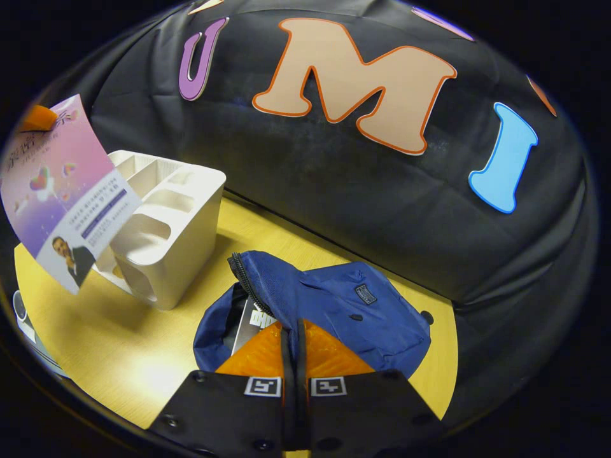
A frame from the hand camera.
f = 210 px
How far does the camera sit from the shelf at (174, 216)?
Around 260 millimeters.
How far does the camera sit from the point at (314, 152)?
Around 410 millimeters.
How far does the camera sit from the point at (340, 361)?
Around 81 millimeters.
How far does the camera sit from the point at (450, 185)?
Around 345 millimeters.
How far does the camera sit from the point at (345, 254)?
Around 572 millimeters.
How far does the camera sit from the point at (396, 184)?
Around 395 millimeters.
